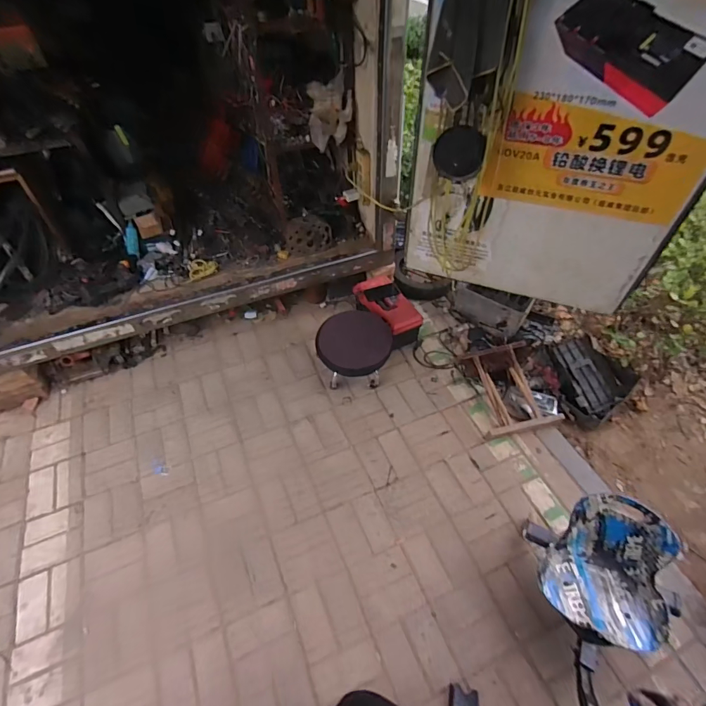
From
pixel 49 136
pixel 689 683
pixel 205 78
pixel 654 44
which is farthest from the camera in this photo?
pixel 205 78

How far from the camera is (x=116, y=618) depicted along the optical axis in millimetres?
1220

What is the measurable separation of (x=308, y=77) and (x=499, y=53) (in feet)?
3.919

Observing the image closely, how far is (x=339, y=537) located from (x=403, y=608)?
0.281 metres

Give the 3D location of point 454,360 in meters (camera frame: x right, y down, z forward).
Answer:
(0.443, 0.032, 1.778)

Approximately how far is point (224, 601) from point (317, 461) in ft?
1.708

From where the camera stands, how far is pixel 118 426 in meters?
1.624

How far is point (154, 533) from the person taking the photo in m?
1.376

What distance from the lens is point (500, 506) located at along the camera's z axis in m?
1.408

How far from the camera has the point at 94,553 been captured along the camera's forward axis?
1.337m

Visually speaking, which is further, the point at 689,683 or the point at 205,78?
the point at 205,78

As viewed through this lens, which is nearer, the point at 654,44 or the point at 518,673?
the point at 654,44

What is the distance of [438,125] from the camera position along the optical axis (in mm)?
1257

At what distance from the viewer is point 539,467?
148.9 cm

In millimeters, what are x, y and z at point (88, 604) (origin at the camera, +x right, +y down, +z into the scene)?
(-813, 774, 1247)

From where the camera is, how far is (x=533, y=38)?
1043 mm

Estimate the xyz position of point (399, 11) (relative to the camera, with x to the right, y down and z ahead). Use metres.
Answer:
(0.141, -1.036, 1.229)

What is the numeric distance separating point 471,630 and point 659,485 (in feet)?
2.817

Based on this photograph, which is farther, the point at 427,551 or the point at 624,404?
the point at 624,404

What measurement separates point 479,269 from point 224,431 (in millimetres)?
1204

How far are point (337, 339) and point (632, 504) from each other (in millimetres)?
1095

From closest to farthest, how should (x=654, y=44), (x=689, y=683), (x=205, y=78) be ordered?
(x=654, y=44) → (x=689, y=683) → (x=205, y=78)

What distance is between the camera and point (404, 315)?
1.753m
